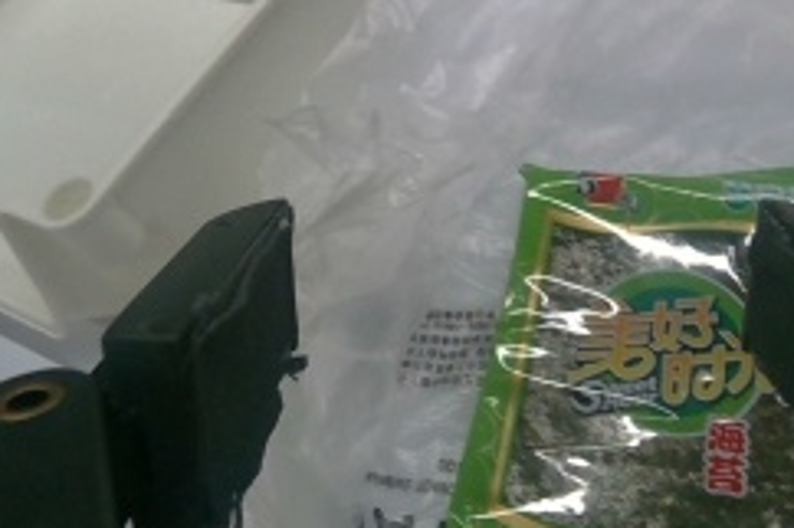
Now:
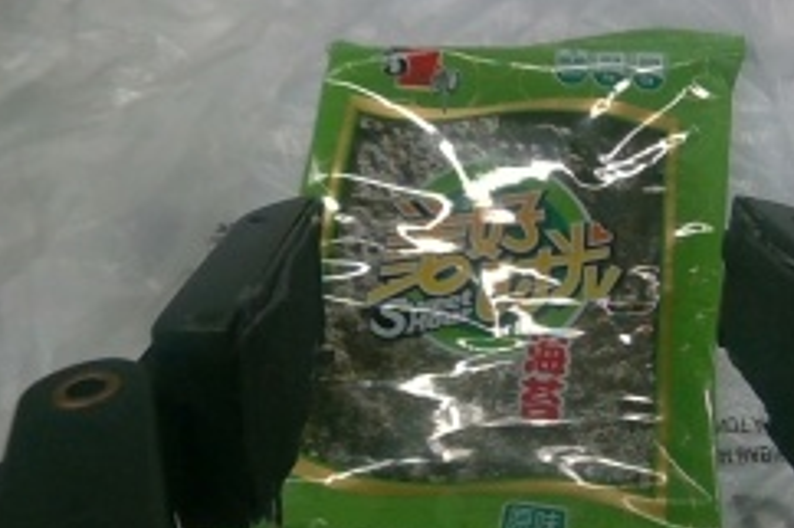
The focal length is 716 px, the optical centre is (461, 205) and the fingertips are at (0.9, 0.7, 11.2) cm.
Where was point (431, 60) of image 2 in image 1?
[616, 184]
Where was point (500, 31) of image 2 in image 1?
[661, 161]
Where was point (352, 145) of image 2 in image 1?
[549, 251]
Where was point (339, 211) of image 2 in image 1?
[543, 306]
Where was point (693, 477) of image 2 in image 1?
out of view
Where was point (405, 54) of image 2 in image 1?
[594, 178]
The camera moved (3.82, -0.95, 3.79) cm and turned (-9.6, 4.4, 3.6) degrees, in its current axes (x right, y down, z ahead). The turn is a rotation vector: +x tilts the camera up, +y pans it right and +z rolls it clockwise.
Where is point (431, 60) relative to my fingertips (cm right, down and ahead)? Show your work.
Same point in image 1: (616, 184)
Lens distortion: small
Without the rotation = (616, 184) rotated by (9.6, -4.4, -3.6) degrees = (556, 55)
Parallax in x = 556 - 431 = 125 px
Pixels from centre = 556 - 461 = 95 px
Depth = (focal length * move right - pixels from centre * move ahead) / parallax = (716 * 3.82 - 95 * 3.79) / 125 = (2735.12 - 360.05) / 125 = 2375.07 / 125 = 19.0 cm
Right of the camera = (x - centre x) * depth / focal length = (431 - 461) * 19.0 / 716 = -0.8 cm
Down from the camera = (y - centre y) * depth / focal length = (60 - 205) * 19.0 / 716 = -3.8 cm
From the fingertips = (right, down, depth) - fingertips = (-0.8, -3.8, 19.0) - (0.9, 0.7, 11.2) = (-1.7, -4.5, 7.8) cm
If I closed now, would that point be between the fingertips? no
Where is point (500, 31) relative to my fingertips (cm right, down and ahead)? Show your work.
Same point in image 1: (661, 161)
Lens distortion: small
Without the rotation = (661, 161) rotated by (9.6, -4.4, -3.6) degrees = (600, 29)
Parallax in x = 600 - 500 = 100 px
Pixels from centre = 600 - 461 = 139 px
Depth = (focal length * move right - pixels from centre * move ahead) / parallax = (716 * 3.82 - 139 * 3.79) / 100 = (2735.12 - 526.81) / 100 = 2208.31 / 100 = 22.1 cm
Right of the camera = (x - centre x) * depth / focal length = (500 - 461) * 22.1 / 716 = 1.2 cm
Down from the camera = (y - centre y) * depth / focal length = (31 - 205) * 22.1 / 716 = -5.4 cm
From the fingertips = (right, down, depth) - fingertips = (1.2, -5.4, 22.1) - (0.9, 0.7, 11.2) = (0.3, -6.1, 10.9) cm
If I closed now, would that point be between the fingertips? no
